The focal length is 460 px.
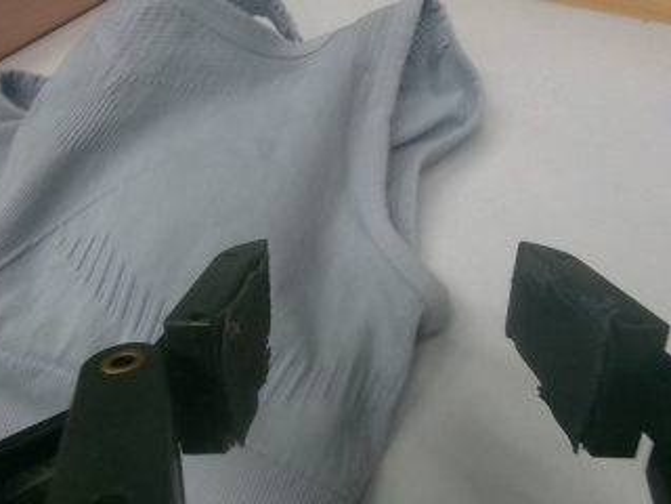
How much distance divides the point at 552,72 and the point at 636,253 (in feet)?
0.458

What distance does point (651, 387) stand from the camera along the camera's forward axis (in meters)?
0.068

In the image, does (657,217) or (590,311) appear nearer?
(590,311)

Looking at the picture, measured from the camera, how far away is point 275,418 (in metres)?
0.162

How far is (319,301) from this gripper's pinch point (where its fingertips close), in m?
0.080

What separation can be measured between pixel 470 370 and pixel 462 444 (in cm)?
2.8

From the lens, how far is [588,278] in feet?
0.265

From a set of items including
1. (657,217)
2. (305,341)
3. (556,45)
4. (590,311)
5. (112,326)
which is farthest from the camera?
(556,45)

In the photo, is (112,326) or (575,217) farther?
(575,217)

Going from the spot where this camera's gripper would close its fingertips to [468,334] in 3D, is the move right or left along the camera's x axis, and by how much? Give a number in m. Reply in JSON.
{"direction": "right", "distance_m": 0.043}

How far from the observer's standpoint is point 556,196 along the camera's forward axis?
22.2 cm

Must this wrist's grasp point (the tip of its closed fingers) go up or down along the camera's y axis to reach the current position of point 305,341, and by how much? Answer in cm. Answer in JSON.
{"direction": "down", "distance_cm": 2.9}

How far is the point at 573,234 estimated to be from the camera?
208 millimetres

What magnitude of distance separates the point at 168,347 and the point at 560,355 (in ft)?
0.216

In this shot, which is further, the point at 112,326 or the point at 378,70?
the point at 378,70

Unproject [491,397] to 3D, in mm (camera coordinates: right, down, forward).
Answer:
(59, 55, 170)

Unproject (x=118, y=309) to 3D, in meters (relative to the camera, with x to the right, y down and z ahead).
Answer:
(-0.074, 0.020, 0.157)

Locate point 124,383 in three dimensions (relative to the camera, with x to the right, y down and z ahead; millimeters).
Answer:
(-29, 18, 64)

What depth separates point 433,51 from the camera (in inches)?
9.74

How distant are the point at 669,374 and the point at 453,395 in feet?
0.372

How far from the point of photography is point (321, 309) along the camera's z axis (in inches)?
7.38

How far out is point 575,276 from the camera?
0.266 feet

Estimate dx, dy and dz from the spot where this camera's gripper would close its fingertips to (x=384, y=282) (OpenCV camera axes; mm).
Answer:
(10, 6, 80)

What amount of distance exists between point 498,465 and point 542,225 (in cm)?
11.1

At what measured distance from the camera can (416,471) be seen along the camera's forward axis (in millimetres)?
159

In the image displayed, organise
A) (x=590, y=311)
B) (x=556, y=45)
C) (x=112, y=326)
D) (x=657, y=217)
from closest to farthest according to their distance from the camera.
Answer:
(x=590, y=311), (x=112, y=326), (x=657, y=217), (x=556, y=45)

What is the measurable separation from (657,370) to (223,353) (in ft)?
0.216
